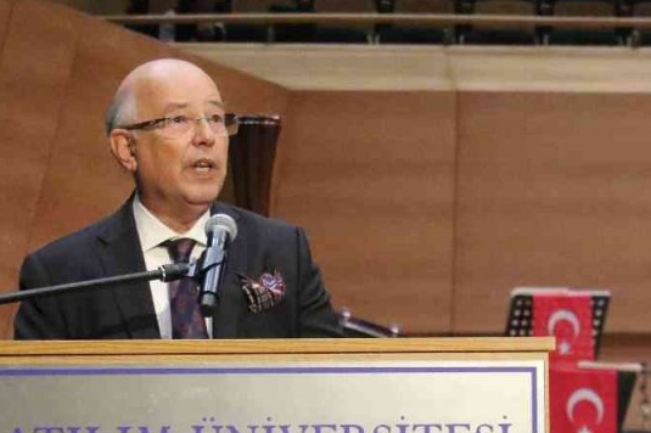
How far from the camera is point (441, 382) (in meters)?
4.59

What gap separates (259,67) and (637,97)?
219cm

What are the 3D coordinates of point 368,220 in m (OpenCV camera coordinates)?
(0.24, 0.02, 22.39)

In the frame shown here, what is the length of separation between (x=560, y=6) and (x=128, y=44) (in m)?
6.79

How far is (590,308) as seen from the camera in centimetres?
1832

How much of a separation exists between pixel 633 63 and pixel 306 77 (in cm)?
195

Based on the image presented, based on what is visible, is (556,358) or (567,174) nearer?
(556,358)

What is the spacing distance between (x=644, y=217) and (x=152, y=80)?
17114 mm

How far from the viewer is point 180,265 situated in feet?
17.0

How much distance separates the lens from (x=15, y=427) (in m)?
4.54

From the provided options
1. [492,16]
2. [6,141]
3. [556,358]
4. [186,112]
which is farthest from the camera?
[492,16]

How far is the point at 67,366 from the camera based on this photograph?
4558 mm

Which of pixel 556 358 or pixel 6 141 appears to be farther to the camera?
pixel 556 358

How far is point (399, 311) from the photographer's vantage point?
881 inches

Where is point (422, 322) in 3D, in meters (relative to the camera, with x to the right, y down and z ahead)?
(0.54, 0.59, 22.26)

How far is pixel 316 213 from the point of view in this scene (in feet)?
73.3

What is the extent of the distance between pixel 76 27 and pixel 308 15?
521cm

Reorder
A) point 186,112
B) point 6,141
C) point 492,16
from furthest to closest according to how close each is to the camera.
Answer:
point 492,16 > point 6,141 > point 186,112

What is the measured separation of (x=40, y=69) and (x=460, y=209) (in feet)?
24.5

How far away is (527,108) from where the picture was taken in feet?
73.1

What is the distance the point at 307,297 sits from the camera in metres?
5.68

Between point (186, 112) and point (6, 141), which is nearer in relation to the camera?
point (186, 112)

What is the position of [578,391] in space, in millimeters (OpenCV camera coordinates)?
(969, 669, 15308)
